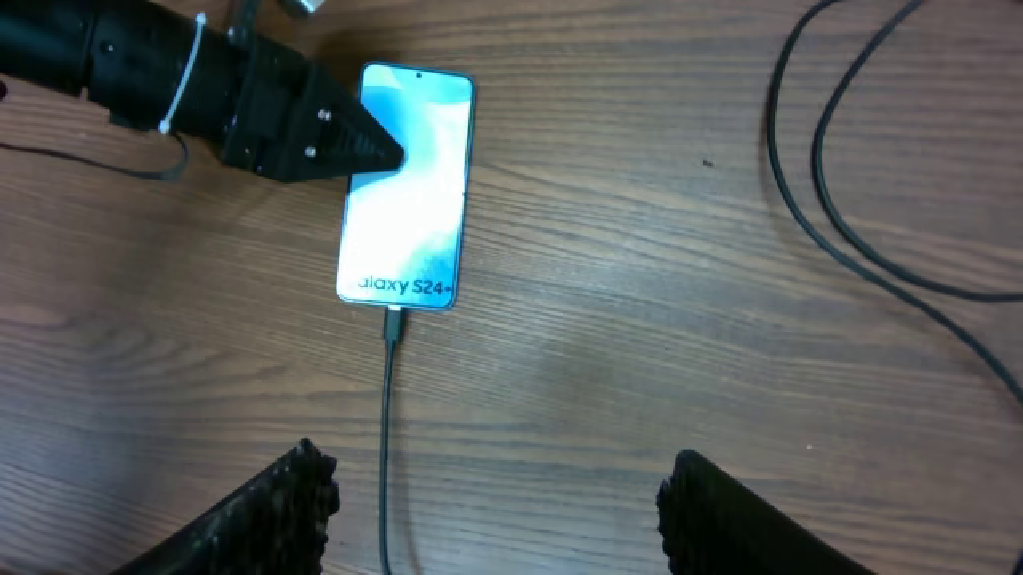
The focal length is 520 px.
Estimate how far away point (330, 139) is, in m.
0.294
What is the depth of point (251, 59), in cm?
25.0
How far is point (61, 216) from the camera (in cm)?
39.8
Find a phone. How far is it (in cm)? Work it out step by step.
Location: (403, 222)
Opposite edges: (394, 305), (420, 69)
Size in the image = sqrt((420 - 394)^2 + (305 - 69)^2) = 237 px
True size: about 16.1 cm
Depth = focal length * true size / size in the image = 520 * 16.1 / 237 = 35.3 cm
